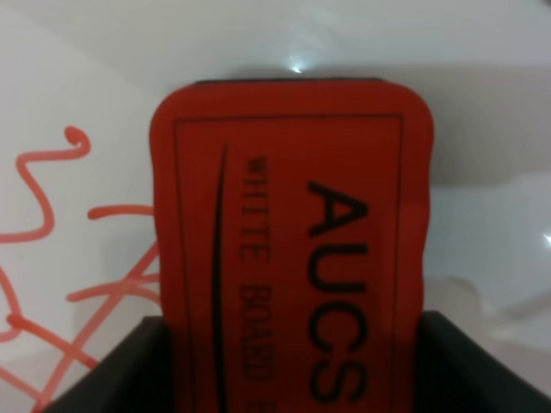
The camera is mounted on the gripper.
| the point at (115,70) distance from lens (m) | 0.133 |
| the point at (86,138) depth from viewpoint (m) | 0.137 |
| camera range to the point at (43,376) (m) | 0.155 |
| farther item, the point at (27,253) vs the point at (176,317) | point at (27,253) |
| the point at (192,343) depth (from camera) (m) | 0.109 |
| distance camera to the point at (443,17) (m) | 0.131 |
